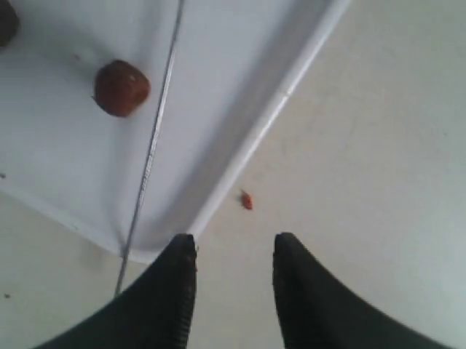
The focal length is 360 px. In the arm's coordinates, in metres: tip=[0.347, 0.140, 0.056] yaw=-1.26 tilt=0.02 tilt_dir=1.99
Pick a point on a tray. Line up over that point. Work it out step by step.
Tray: at (71, 159)
Where the gripper would land: (236, 184)
Error right in the image: about -0.084 m
Error up in the image: about 0.007 m
Image right, in the arm's axes = (cos(yaw), sin(yaw)) = (cos(-1.26), sin(-1.26)) = (0.306, -0.952)
Image up, in the arm's axes = (-sin(yaw), cos(yaw)) = (0.952, 0.306)
Move = error right * image right + error up * image up = -0.084 * (0.306, -0.952) + 0.007 * (0.952, 0.306) = (-0.019, 0.082) m
New position = tip + move = (0.347, 0.140) + (-0.019, 0.082) = (0.328, 0.222) m
Length of the move = sqrt((-0.019)^2 + 0.082^2) = 0.084 m
Lined up before the move (within 0.02 m)? 0.084 >= 0.02, so no
